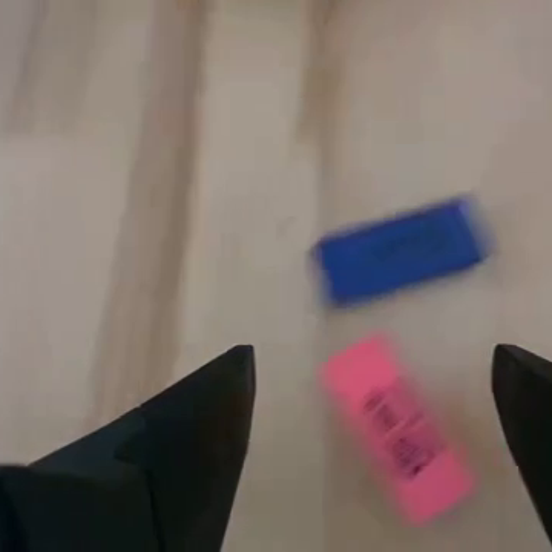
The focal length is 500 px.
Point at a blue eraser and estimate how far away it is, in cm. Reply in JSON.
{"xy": [377, 258], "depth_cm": 15.0}
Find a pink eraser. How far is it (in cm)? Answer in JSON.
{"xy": [425, 473], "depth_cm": 13.2}
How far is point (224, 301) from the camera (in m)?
0.16
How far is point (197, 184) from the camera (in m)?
0.17
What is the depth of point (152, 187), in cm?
17.2
